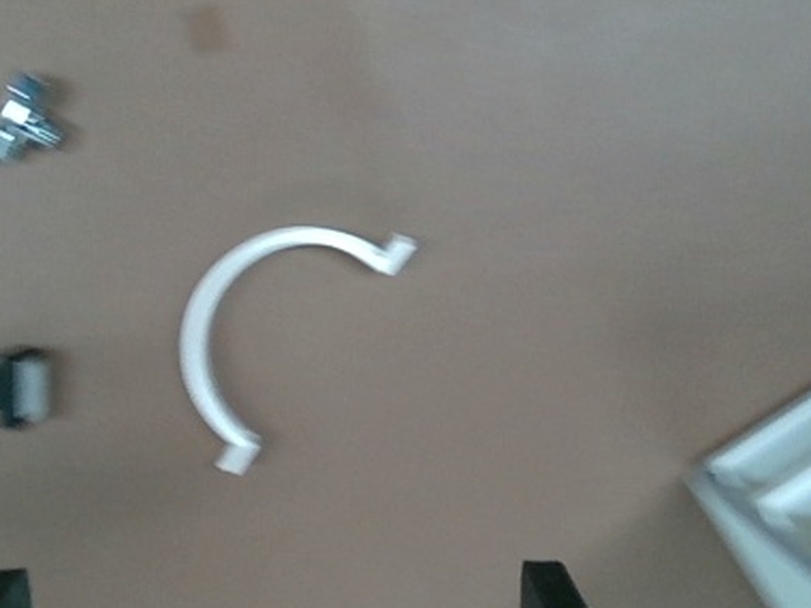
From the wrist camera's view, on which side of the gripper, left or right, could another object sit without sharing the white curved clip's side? Left
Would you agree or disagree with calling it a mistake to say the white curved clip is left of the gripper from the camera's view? Agree
